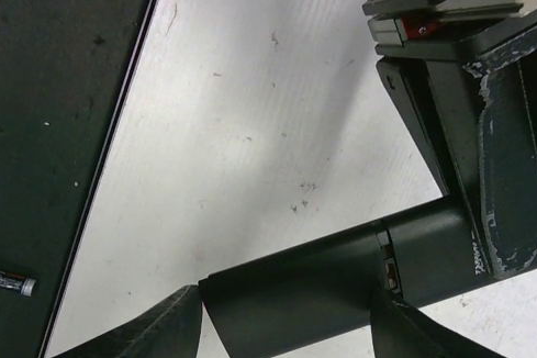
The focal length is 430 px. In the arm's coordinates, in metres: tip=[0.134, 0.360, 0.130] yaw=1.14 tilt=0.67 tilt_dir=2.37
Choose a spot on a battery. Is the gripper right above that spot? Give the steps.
Battery: pixel (11, 281)
Going straight down, the gripper lands at: (284, 299)
Gap right in the picture ≈ -0.129 m
Gap up in the picture ≈ -0.025 m (measured parallel to the ground, though from here the point appears above the landing spot)
Picture right, in the arm's axes = (cos(yaw), sin(yaw)) = (cos(1.14), sin(1.14)) = (0.418, 0.909)
Picture up, in the arm's axes = (-sin(yaw), cos(yaw)) = (-0.909, 0.418)
Move = gap right × picture right + gap up × picture up = -0.129 × (0.418, 0.909) + (-0.025) × (-0.909, 0.418) = (-0.031, -0.128) m
Goal = tip + move = (0.134, 0.360) + (-0.031, -0.128) = (0.103, 0.232) m
Length of the move = √((-0.031)² + (-0.128)²) = 0.132 m
Lined up (within 0.02 m)? 0.132 ≥ 0.02, so no
